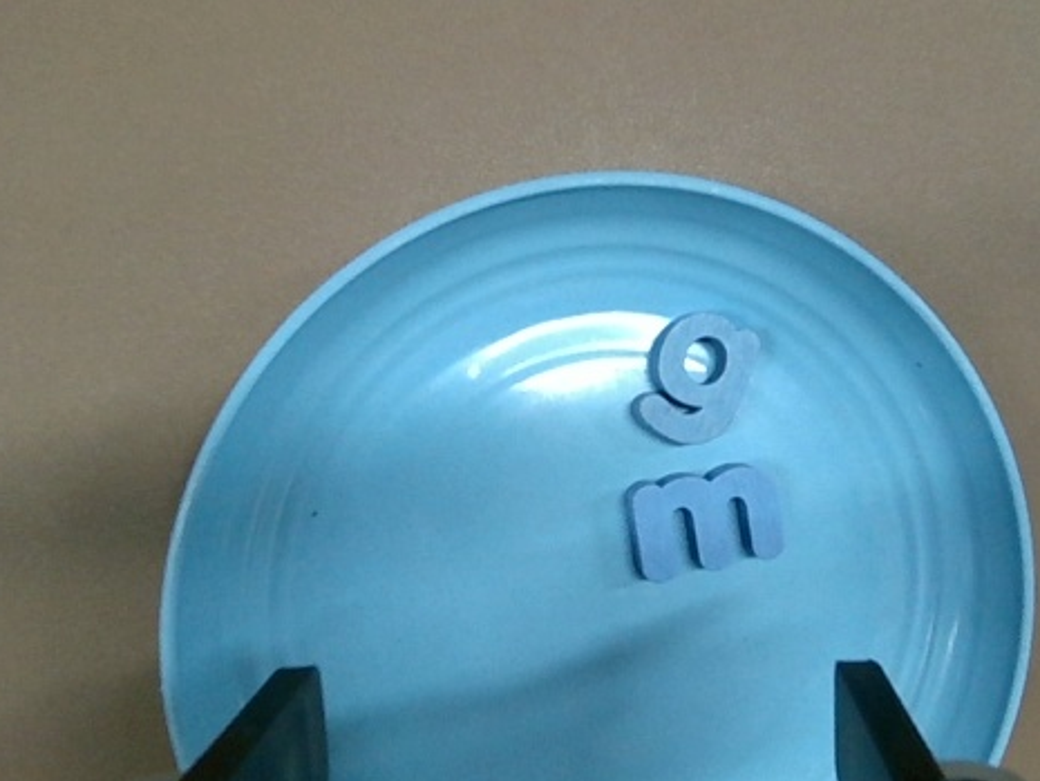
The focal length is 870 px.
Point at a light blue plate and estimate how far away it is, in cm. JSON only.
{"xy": [555, 719], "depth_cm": 20.7}
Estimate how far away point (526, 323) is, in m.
0.20
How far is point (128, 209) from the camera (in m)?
0.19
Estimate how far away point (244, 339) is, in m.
0.20
